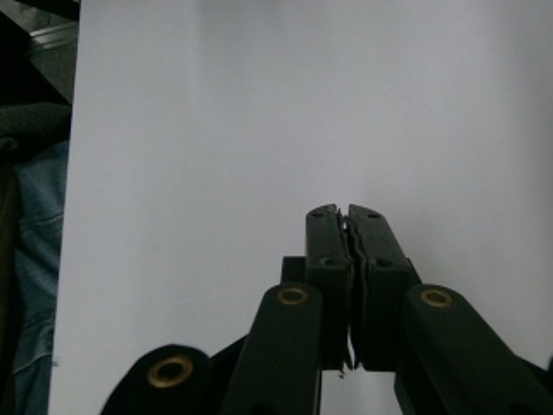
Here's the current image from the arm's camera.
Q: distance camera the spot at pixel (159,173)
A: I'd estimate 16.7 centimetres.
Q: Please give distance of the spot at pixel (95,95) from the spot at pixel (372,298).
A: Approximately 17.4 centimetres.
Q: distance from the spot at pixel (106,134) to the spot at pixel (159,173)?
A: Roughly 3.8 centimetres.
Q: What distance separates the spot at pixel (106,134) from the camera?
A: It's roughly 18.1 centimetres from the lens.
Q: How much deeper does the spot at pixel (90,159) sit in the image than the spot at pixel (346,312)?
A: By about 10.3 centimetres.
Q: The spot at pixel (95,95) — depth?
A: It's 19.0 centimetres away.
